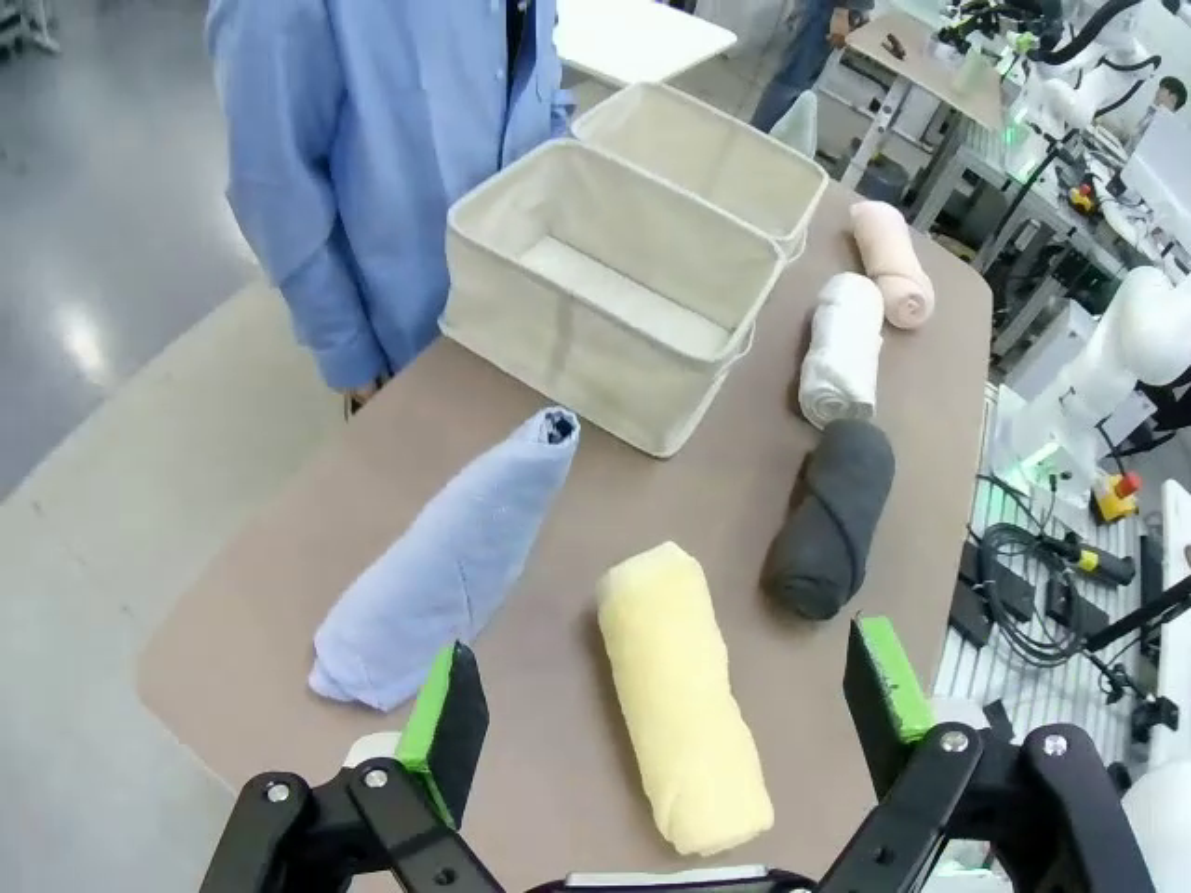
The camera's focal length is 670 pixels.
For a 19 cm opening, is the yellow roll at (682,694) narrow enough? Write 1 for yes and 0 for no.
1
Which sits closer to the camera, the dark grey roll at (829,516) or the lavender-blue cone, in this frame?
the lavender-blue cone
